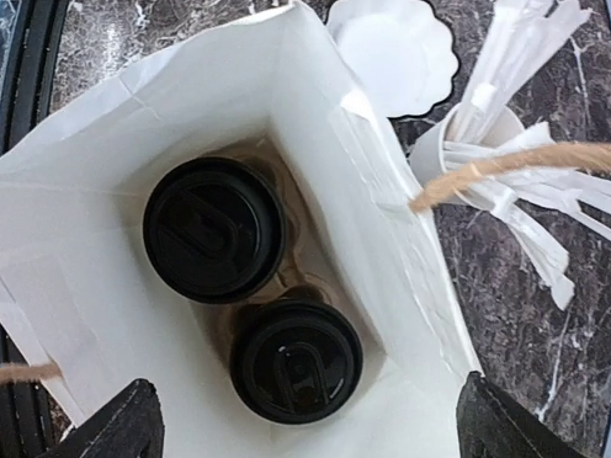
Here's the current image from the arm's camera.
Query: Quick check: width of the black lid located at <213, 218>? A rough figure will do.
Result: About 82 millimetres across.
